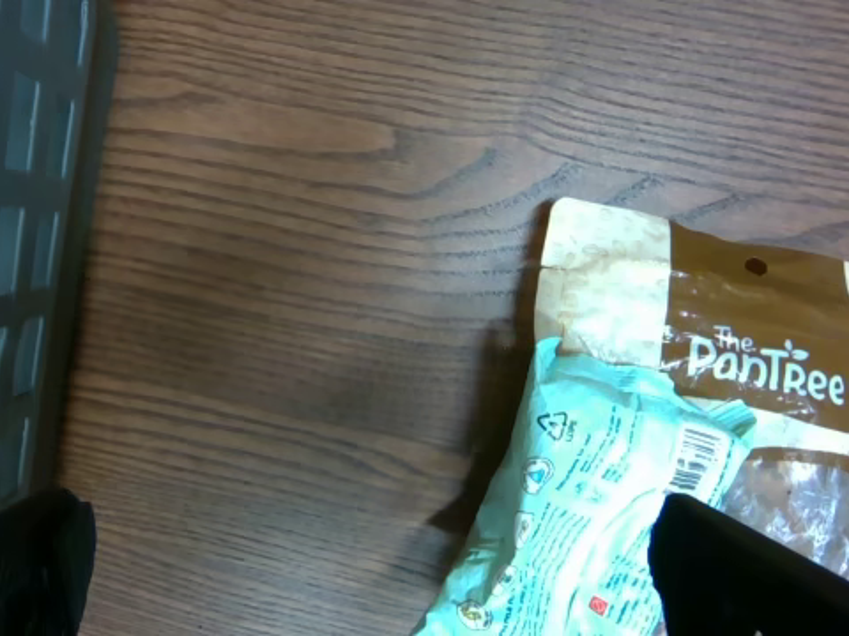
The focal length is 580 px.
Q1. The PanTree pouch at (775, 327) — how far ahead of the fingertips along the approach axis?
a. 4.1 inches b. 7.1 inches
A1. a. 4.1 inches

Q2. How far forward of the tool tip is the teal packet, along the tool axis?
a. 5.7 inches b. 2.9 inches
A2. b. 2.9 inches

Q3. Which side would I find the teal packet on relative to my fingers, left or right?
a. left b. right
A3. b. right

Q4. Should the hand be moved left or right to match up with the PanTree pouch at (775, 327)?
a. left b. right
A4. b. right

